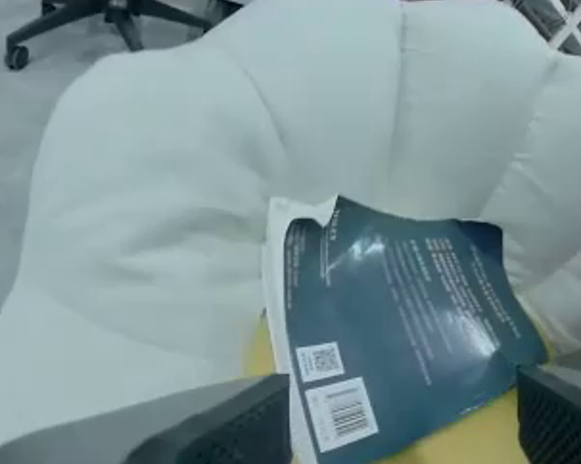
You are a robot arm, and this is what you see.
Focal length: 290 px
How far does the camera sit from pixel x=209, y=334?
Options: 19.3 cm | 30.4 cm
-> 19.3 cm
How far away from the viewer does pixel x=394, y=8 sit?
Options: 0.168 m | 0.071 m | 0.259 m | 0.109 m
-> 0.259 m
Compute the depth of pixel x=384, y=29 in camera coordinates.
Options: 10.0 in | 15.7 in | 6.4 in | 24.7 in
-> 10.0 in
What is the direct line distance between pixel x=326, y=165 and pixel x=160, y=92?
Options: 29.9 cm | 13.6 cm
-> 13.6 cm
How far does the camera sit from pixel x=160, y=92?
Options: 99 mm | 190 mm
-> 190 mm
